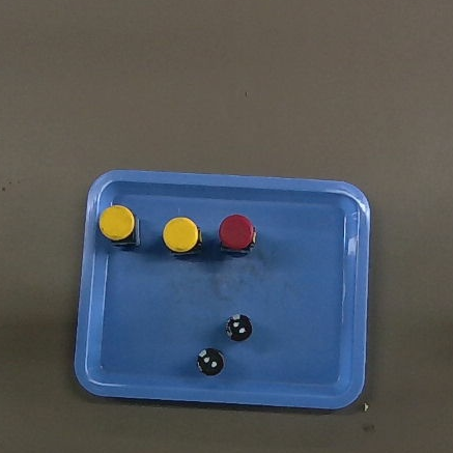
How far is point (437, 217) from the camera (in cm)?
86.3
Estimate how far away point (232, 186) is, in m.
0.845
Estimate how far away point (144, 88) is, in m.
0.882
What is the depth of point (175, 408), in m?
0.836
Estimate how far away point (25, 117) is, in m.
0.880
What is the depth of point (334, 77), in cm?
88.2
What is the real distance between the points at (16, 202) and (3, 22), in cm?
22.8
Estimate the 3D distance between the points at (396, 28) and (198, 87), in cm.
25.8
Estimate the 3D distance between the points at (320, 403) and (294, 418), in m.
0.041
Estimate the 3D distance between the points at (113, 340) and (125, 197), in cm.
17.2
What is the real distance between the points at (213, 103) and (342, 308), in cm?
29.8
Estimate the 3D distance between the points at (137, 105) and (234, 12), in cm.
17.0
